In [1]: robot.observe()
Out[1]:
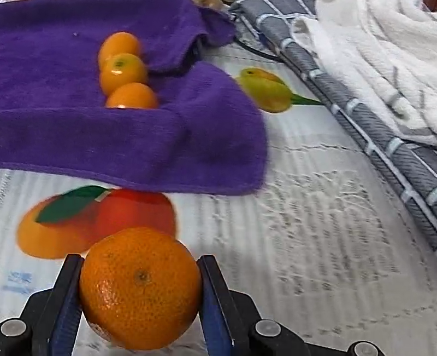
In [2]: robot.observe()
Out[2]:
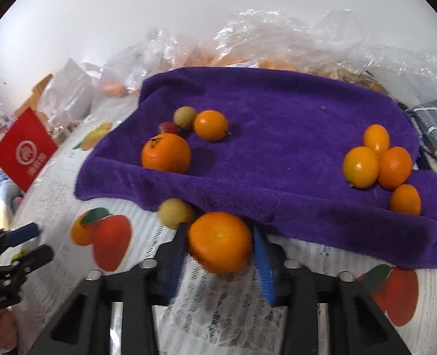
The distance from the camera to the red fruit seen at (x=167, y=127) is 7.3 inches.
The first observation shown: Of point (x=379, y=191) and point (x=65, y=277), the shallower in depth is point (x=65, y=277).
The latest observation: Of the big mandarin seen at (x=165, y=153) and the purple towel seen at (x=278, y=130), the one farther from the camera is the purple towel.
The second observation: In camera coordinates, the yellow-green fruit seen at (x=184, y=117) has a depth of 7.6 inches.
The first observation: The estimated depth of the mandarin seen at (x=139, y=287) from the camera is 3.6 inches.
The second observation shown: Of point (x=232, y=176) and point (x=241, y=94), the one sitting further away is point (x=241, y=94).
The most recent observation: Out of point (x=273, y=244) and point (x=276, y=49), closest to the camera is point (x=273, y=244).
